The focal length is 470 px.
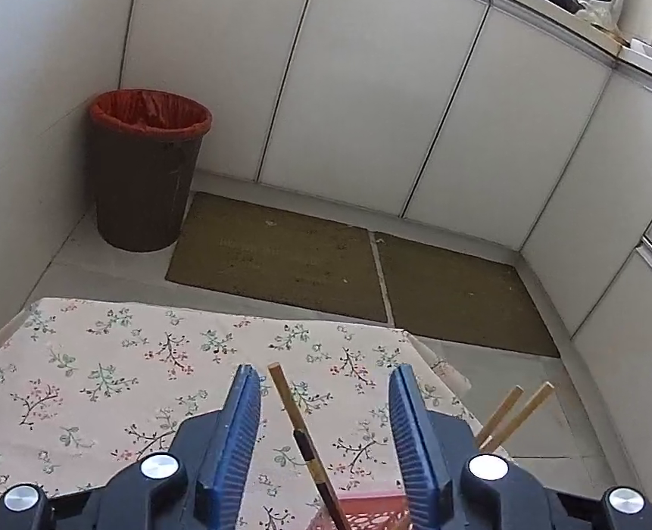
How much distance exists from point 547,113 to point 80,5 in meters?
1.10

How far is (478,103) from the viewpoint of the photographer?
106.8cm

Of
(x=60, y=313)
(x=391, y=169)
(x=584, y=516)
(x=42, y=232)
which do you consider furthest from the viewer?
(x=391, y=169)

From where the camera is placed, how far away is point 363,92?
3.455ft

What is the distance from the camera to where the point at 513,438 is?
0.85 m

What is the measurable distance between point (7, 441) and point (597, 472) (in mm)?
1046

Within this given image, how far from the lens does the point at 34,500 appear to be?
61mm

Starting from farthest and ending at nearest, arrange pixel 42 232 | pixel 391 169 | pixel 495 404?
pixel 391 169, pixel 495 404, pixel 42 232

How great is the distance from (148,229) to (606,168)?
43.49 inches

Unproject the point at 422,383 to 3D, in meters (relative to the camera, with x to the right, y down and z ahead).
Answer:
(0.113, 0.139, 0.530)

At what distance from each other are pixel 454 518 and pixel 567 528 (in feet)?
0.07

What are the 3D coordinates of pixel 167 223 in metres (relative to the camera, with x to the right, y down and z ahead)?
(-0.348, -0.091, 0.985)

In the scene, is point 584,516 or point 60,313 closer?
point 584,516

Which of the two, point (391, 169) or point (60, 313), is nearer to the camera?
point (60, 313)

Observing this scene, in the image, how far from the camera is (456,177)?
1.20 metres

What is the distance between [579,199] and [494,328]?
1.363ft

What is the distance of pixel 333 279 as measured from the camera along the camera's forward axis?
110.6 cm

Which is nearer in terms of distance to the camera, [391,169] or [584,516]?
[584,516]

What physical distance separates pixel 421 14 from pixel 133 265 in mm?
848

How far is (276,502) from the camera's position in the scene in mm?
373

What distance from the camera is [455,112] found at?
1.08 metres

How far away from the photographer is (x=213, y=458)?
3.11 inches

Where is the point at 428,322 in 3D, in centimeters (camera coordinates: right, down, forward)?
(24.2, 13.5, 108.3)
